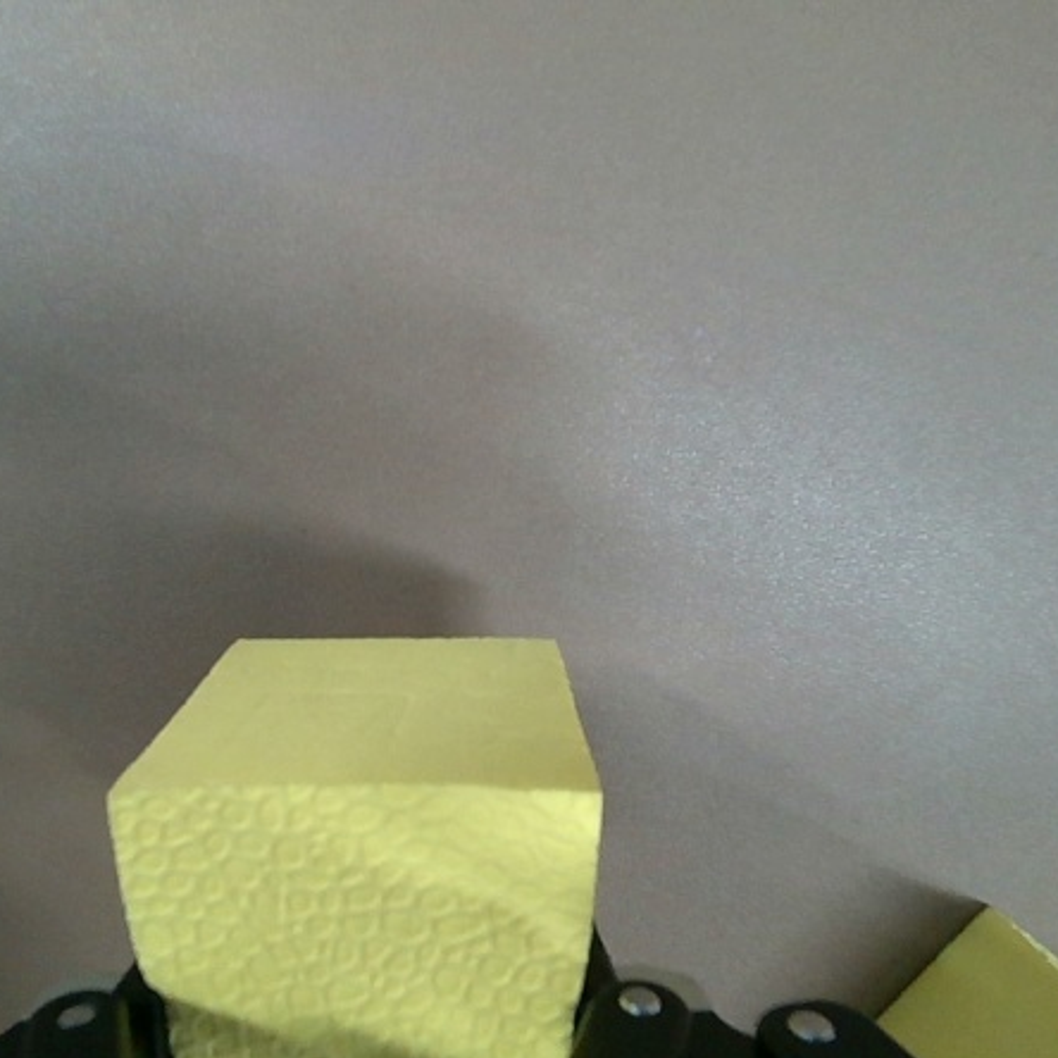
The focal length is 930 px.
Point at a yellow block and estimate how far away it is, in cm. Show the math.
Location: (358, 828)
Edge pixels: (126, 894), (593, 888)
Size in the image = sqrt((593 - 126)**2 + (894 - 888)**2) = 467 px
True size ~ 5.7 cm
Distance = focal length * true size / size in the image = 930 * 5.7 / 467 = 11.4 cm
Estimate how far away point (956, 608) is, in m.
0.206
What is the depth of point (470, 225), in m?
0.198
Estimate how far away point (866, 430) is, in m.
0.201
